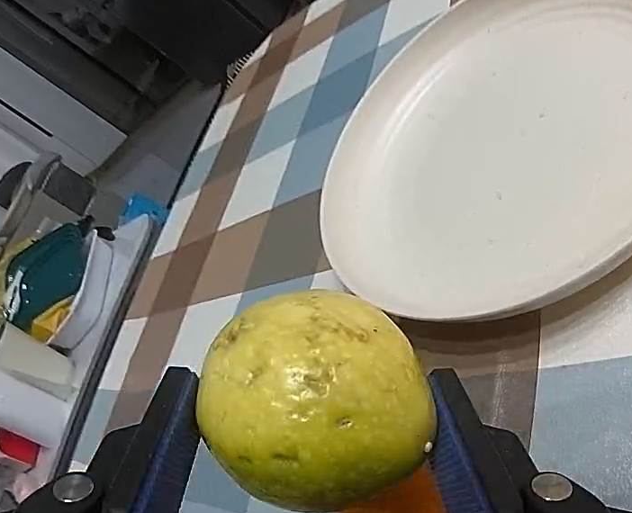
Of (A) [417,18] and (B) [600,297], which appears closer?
(B) [600,297]

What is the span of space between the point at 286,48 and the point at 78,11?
2391mm

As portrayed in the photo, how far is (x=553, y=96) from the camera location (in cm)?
22.2

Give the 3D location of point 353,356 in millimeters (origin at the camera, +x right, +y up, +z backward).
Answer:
(7, -19, -102)

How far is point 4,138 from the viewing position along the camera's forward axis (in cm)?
326.7

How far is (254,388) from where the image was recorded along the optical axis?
0.101 meters

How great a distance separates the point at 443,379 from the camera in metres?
0.112

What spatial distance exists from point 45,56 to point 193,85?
900mm

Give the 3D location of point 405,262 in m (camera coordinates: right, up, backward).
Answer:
(0.039, -0.003, -0.237)

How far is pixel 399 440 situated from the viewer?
0.099 metres

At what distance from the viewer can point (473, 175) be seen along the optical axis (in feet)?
0.781

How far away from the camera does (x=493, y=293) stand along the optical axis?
0.194 m

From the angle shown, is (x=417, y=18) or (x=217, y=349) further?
(x=417, y=18)

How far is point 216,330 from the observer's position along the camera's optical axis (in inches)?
13.40

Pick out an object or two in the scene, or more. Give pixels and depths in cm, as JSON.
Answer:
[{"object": "held guava", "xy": [315, 397], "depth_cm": 9.7}, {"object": "plate", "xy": [527, 137], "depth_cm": 22.4}]

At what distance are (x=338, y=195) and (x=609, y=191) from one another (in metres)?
0.132

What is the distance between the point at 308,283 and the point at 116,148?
334.4 centimetres

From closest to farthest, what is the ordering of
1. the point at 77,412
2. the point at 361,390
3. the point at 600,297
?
the point at 361,390, the point at 600,297, the point at 77,412
